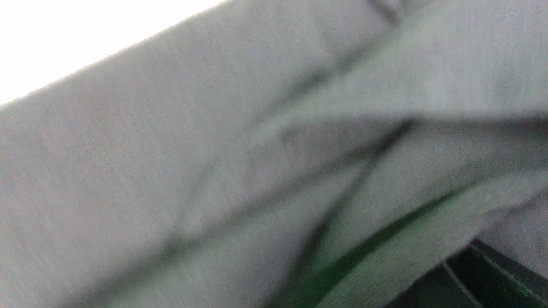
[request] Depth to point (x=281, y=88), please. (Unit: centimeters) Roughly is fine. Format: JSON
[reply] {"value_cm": 12}
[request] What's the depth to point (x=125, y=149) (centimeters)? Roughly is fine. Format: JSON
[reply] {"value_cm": 10}
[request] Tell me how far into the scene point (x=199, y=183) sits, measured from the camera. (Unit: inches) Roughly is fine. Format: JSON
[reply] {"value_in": 4}
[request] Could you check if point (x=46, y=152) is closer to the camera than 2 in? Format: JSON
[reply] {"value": false}
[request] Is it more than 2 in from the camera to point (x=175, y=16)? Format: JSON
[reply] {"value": true}
